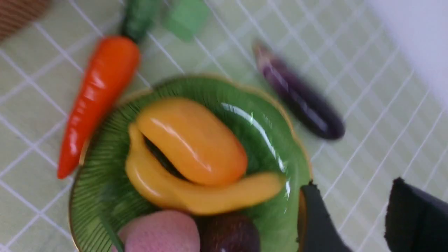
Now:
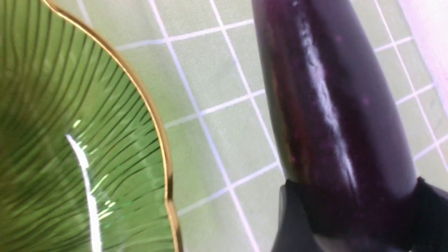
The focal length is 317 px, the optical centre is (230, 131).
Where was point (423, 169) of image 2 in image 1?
[387, 81]
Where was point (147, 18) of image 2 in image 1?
[247, 62]
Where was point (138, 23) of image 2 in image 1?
[245, 66]
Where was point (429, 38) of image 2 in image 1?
out of view
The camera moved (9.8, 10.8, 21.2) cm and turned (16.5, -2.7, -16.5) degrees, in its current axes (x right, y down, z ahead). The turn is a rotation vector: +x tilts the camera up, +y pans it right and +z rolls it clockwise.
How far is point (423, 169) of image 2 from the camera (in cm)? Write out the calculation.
Match in image 1: (387, 81)
Lens distortion: small
Corrected for the turn = (387, 81) rotated by (-16.5, 2.7, 16.5) degrees = (404, 223)
Disparity in y = 223 − 169 = 54 px
Pixels from centre = 223 − 131 = 92 px
Depth = (focal length × move down − pixels from centre × move ahead) ÷ disparity = (317 × 10.8 − 92 × 21.2) ÷ 54 = (3423.6 − 1950.4) ÷ 54 = 1473.2 ÷ 54 = 27.3 cm
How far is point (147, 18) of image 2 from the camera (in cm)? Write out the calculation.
Match in image 1: (247, 62)
Lens distortion: small
Corrected for the turn = (247, 62) rotated by (-16.5, 2.7, 16.5) degrees = (267, 163)
Disparity in y = 163 − 18 = 145 px
Pixels from centre = 163 − 131 = 32 px
Depth = (focal length × move down − pixels from centre × move ahead) ÷ disparity = (317 × 10.8 − 32 × 21.2) ÷ 145 = (3423.6 − 678.4) ÷ 145 = 2745.2 ÷ 145 = 18.9 cm
